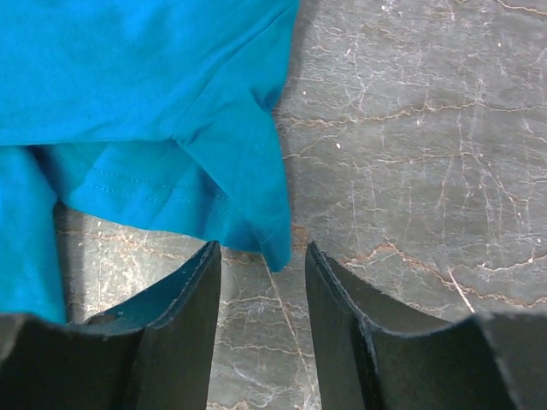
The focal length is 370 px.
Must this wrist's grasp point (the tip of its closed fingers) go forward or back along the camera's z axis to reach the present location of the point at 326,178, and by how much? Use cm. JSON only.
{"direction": "forward", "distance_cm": 2.1}

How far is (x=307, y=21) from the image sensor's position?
0.570ft

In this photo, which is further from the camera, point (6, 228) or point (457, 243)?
point (457, 243)

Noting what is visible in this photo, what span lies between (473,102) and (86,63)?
0.169 meters

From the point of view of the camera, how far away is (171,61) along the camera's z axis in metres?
0.141

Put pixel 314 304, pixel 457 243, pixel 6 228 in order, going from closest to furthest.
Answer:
pixel 314 304
pixel 6 228
pixel 457 243

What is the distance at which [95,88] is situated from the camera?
14.2cm

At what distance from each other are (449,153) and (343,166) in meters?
0.050

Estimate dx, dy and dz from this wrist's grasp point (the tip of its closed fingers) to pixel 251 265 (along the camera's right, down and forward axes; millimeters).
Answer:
(-5, 10, 17)

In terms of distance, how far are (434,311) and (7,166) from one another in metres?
0.194

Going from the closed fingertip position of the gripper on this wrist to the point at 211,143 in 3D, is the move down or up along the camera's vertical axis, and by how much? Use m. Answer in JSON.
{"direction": "up", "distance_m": 0.042}

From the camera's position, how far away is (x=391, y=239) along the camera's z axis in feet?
0.556

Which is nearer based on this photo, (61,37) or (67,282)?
(61,37)

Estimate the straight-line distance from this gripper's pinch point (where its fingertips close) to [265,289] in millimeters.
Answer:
26

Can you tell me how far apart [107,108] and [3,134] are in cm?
4.2

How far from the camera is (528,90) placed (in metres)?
0.176

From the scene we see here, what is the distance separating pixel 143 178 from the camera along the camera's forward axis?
0.157 meters

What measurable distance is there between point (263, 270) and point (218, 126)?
0.217 ft

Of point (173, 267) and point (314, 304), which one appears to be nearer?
point (314, 304)

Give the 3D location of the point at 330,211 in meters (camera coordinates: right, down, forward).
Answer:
(0.026, 0.003, 0.169)

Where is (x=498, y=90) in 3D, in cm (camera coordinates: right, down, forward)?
(10.7, -5.4, 17.6)

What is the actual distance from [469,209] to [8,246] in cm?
20.0

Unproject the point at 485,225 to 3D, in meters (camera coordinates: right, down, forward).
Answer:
(0.098, 0.010, 0.172)

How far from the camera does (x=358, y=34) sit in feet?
0.572

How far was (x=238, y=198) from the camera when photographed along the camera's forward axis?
0.149 meters

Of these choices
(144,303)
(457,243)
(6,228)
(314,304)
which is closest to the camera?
(144,303)

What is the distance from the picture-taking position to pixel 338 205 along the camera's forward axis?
0.169m
